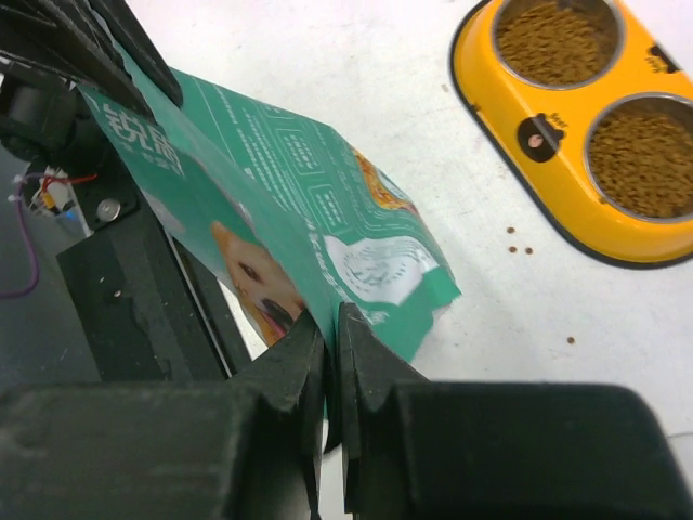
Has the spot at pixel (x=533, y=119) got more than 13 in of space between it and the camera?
Yes
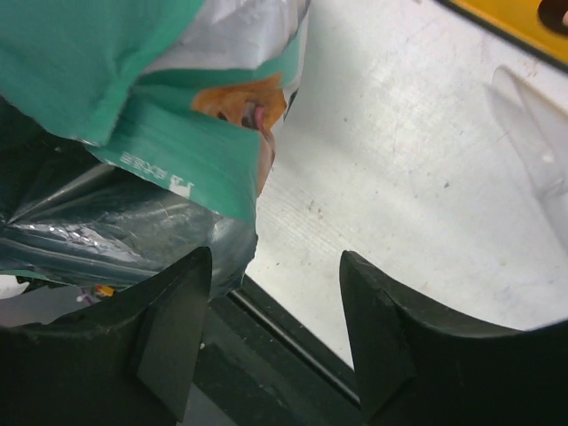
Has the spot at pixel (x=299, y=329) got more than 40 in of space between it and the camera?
No
